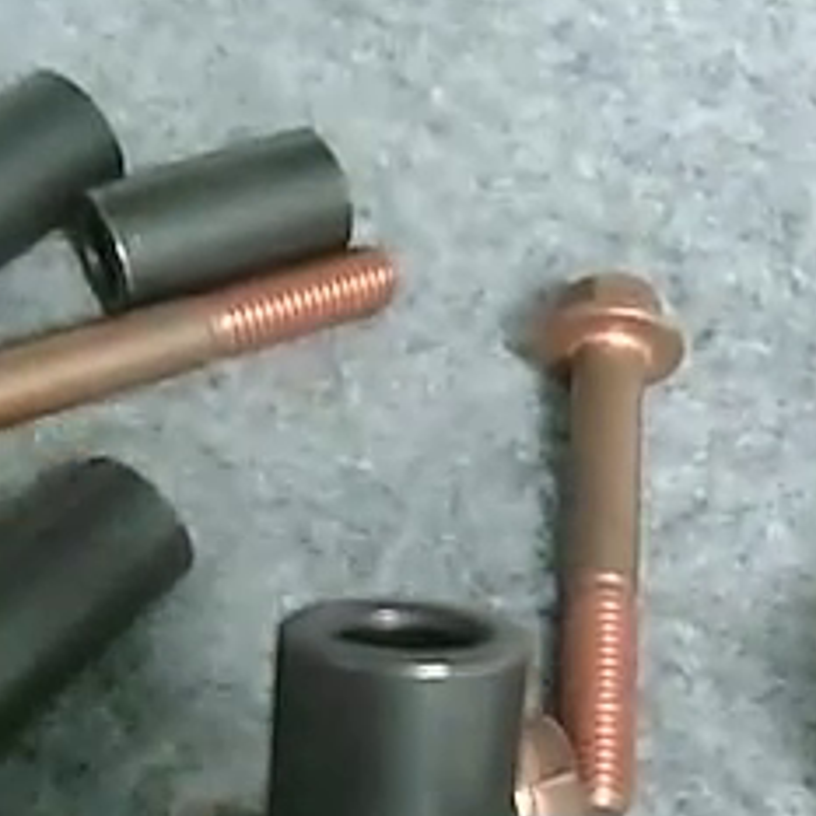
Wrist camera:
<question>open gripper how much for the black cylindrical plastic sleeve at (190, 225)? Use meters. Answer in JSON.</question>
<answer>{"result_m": 0.016}</answer>
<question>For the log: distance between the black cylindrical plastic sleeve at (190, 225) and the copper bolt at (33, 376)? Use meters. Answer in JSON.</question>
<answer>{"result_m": 0.029}</answer>
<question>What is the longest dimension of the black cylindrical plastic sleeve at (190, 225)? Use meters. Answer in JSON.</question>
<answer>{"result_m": 0.035}</answer>
